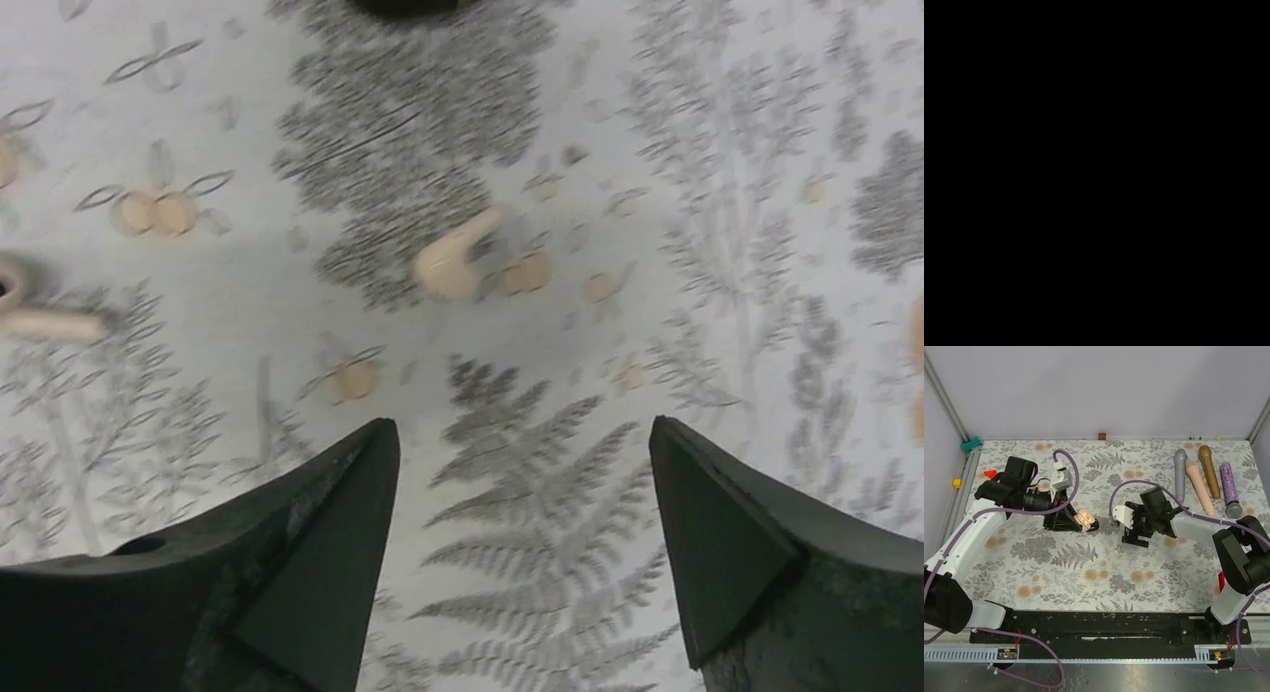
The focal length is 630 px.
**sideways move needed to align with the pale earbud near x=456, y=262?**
left by 1.9 centimetres

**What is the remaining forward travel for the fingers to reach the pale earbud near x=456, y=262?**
5.3 centimetres

